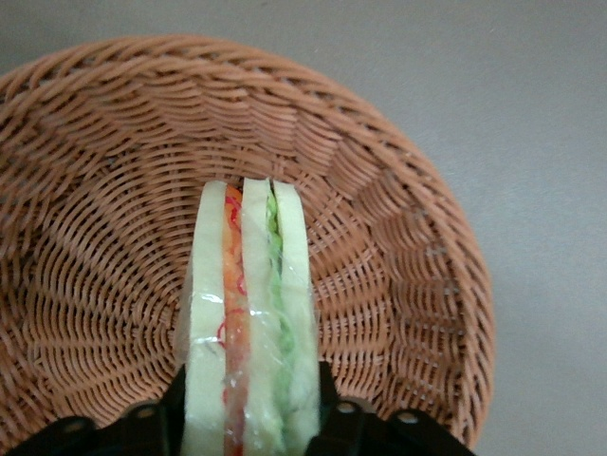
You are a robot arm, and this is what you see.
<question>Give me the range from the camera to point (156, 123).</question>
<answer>0.178 meters</answer>
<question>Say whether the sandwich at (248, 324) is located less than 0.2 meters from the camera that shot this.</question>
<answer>yep</answer>
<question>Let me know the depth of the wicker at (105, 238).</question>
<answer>0.203 meters</answer>
